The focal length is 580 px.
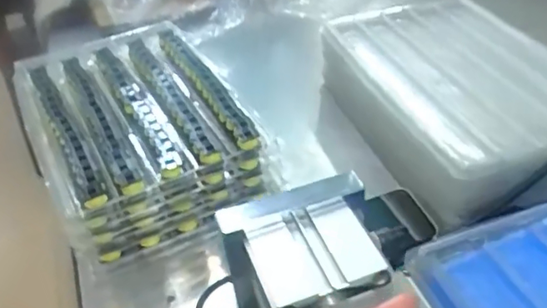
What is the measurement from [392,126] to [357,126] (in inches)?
3.78

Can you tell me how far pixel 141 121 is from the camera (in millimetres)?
588

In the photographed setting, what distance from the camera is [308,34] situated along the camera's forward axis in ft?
2.940

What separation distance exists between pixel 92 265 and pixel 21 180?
1698 millimetres

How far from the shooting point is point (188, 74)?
65.6cm

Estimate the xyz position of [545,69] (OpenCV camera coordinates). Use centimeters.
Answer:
(29.2, -9.0, 60.9)

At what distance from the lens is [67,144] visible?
0.563m

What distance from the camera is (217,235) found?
1.944 feet

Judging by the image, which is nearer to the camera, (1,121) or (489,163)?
(489,163)

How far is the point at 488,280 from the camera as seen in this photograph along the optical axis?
348mm

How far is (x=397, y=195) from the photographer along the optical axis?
567mm

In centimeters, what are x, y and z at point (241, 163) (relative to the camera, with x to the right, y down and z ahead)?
(-3.1, 0.9, 56.1)

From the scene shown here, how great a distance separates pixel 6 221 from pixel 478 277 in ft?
6.637

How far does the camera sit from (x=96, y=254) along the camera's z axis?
0.540m

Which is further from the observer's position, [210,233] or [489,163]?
[210,233]

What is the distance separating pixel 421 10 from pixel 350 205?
0.447 meters

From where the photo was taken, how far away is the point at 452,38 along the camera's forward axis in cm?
66.1

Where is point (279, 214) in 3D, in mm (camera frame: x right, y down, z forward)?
(4, 40, 380)

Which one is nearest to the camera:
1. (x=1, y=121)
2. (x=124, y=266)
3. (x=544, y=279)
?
(x=544, y=279)

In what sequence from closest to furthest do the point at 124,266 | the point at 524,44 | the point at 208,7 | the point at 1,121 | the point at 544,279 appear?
the point at 544,279, the point at 124,266, the point at 524,44, the point at 208,7, the point at 1,121

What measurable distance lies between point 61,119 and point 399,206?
0.347 m

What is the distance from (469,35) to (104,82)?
0.419 m

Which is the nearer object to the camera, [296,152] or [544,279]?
[544,279]
